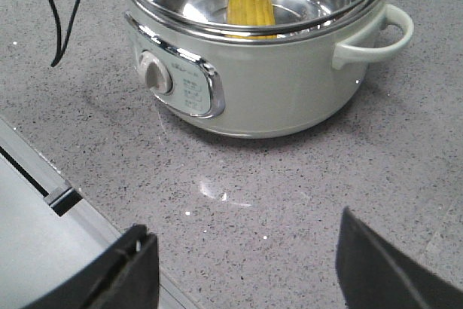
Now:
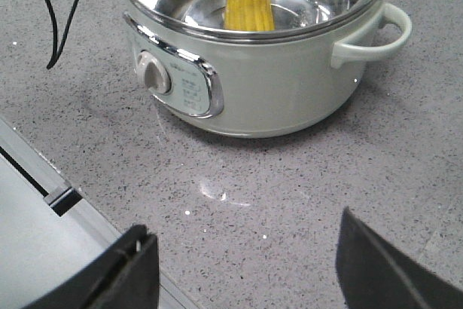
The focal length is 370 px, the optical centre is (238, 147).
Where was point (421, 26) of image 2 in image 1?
[421, 26]
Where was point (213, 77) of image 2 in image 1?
[214, 77]
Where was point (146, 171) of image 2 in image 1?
[146, 171]
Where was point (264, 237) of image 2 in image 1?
[265, 237]
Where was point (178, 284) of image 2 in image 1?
[179, 284]
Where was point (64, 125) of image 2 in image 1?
[64, 125]
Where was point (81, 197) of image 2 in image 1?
[81, 197]
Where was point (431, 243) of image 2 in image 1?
[431, 244]
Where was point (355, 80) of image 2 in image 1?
[357, 81]
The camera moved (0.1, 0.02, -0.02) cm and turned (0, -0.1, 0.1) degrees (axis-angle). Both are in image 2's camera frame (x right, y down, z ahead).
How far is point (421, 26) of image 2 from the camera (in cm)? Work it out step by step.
In image 1: (421, 26)
Lens distortion: small
Without the rotation = (421, 26) rotated by (0, 0.1, -0.1) degrees = (422, 26)
Parallax in x = 422 − 421 = 1 px, too small to triangulate
Depth by eye ≈ 48.9 cm
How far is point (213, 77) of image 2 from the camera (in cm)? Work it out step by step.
In image 1: (214, 77)
Lens distortion: small
Without the rotation = (214, 77) rotated by (0, 0.1, -0.1) degrees = (215, 77)
Parallax in x = 215 − 213 = 2 px, too small to triangulate
Depth by eye ≈ 29.2 cm
